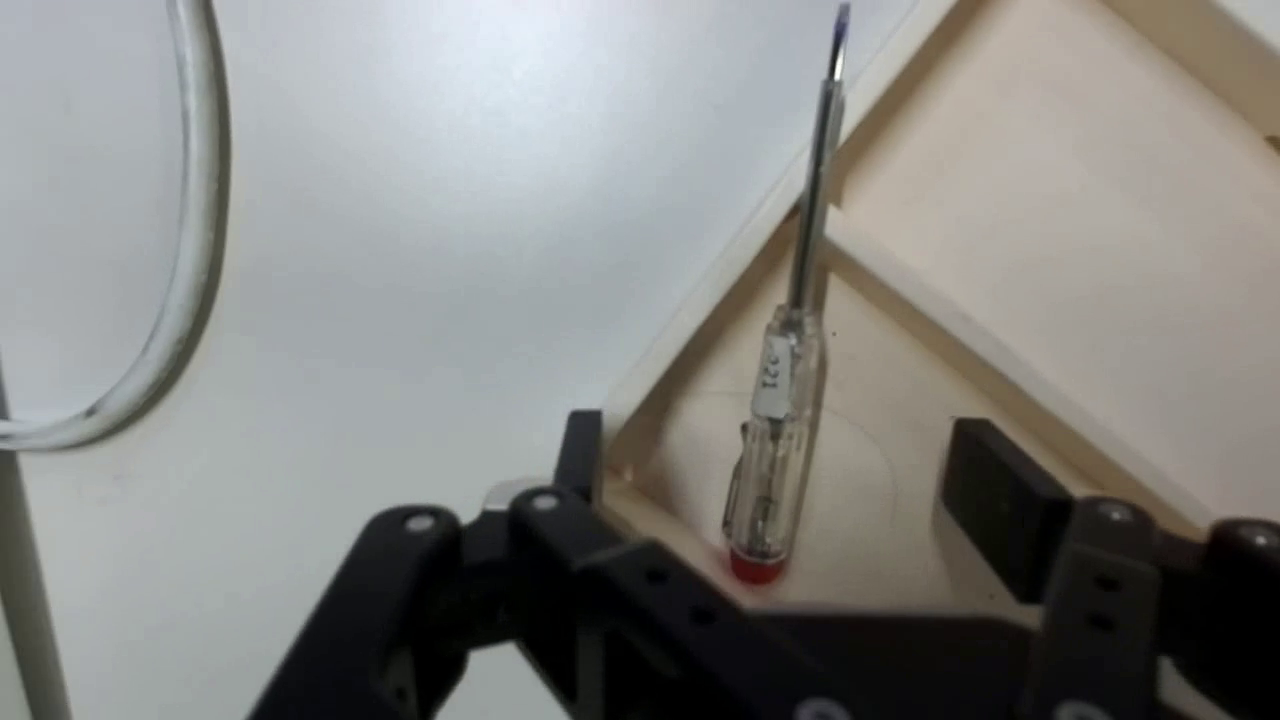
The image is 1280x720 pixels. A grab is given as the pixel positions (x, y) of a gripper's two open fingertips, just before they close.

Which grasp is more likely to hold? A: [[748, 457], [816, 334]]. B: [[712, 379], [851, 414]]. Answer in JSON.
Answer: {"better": "B", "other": "too_narrow"}

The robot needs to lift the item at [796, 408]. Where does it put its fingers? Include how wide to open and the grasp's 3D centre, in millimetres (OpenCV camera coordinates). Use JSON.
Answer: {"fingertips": [[714, 358], [855, 381]], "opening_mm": 38, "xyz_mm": [38, 2, 196]}

